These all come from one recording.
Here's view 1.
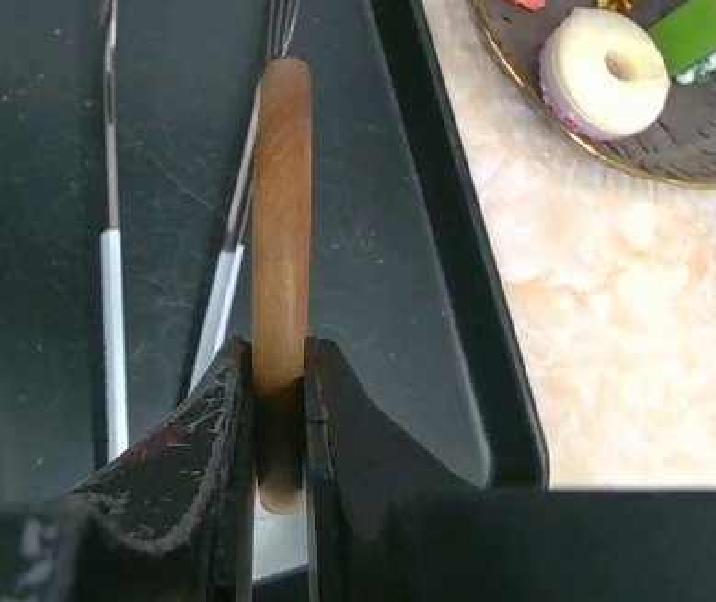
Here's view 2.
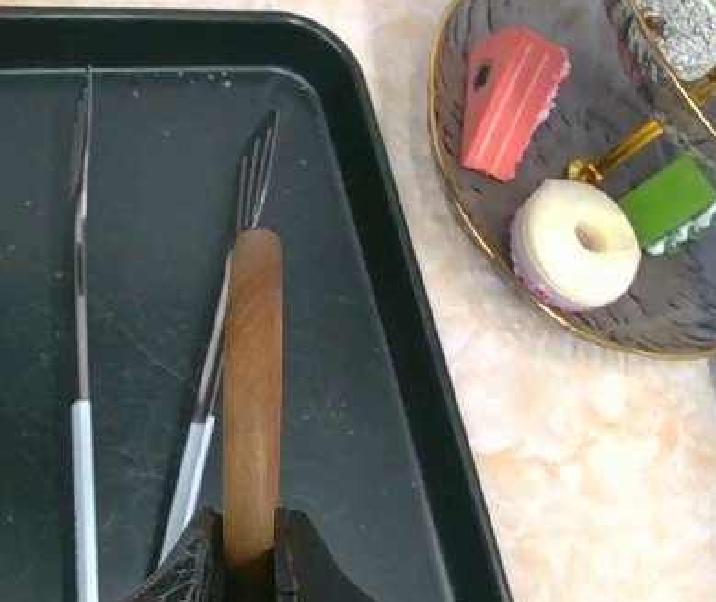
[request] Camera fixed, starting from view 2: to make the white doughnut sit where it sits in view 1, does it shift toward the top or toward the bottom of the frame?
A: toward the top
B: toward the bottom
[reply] A
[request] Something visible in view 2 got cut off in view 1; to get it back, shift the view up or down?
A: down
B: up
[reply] B
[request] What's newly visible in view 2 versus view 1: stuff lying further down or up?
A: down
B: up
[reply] B
